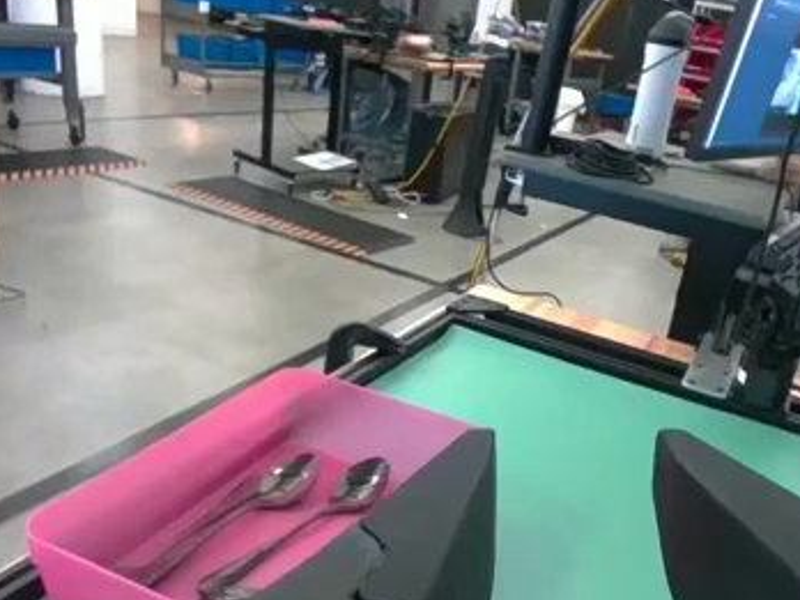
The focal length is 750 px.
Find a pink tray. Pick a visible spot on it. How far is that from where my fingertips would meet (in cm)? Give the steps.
Where the fingertips would meet: at (579, 461), depth ≈ 11.0 cm
Pink tray: at (102, 529), depth ≈ 45.4 cm
Forward = object depth - fingertip depth = 45.4 - 11.0 = 34.4 cm
Right of the fingertips ≈ -26.1 cm
Down from the fingertips ≈ 10.3 cm
Total distance = sqrt(forward^2 + right^2 + down^2) = sqrt(34.4^2 + (-26.1)^2 + 10.3^2) = 44.4 cm
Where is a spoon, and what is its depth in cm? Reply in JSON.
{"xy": [362, 483], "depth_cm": 57.0}
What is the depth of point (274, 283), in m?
3.300
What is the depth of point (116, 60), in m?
6.060
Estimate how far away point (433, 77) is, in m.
5.093
